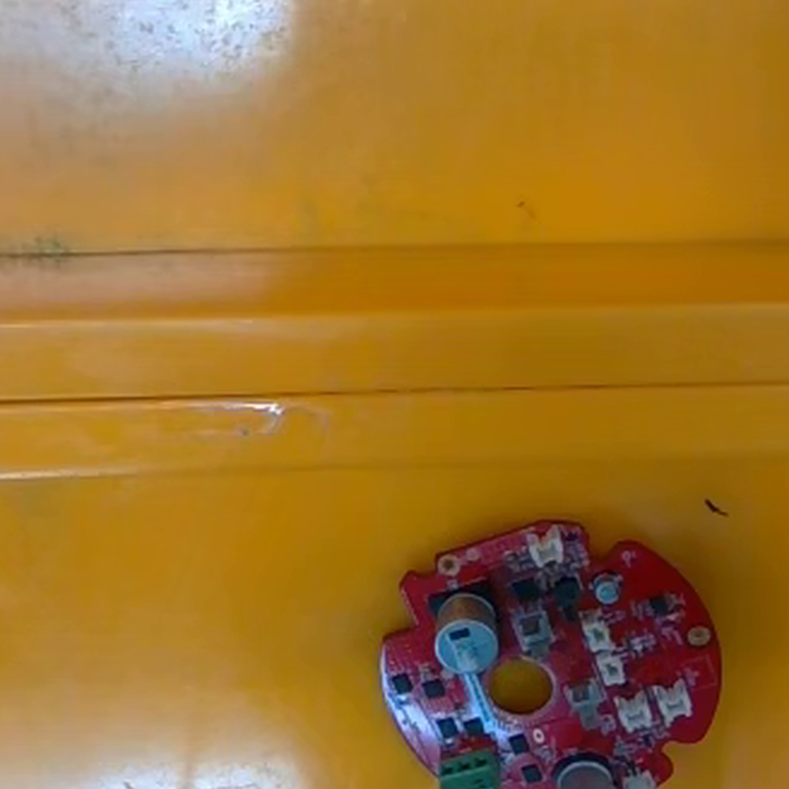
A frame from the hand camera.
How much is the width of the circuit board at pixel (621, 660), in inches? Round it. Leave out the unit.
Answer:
4
